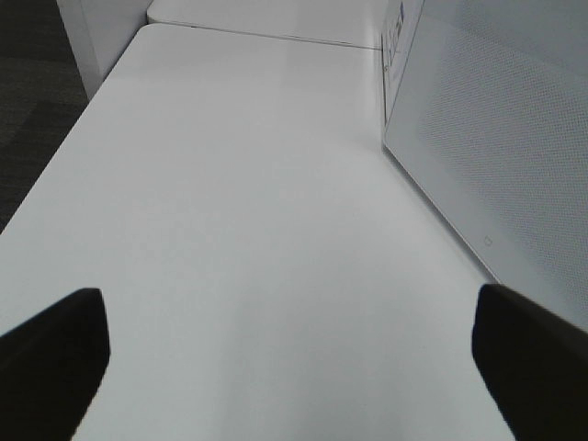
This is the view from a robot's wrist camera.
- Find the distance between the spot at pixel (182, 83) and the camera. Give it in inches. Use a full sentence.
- The camera sees the spot at pixel (182, 83) at a depth of 23.7 inches.
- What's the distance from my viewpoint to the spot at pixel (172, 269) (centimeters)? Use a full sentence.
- From the lens, the spot at pixel (172, 269) is about 40.9 centimeters away.
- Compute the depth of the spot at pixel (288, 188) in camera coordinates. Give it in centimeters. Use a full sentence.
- The spot at pixel (288, 188) lies at roughly 48.5 centimeters from the camera.
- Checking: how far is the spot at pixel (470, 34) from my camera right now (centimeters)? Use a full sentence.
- In camera coordinates, the spot at pixel (470, 34) has a depth of 36.6 centimeters.
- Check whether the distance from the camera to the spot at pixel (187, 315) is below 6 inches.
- No
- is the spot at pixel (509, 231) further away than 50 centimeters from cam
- No
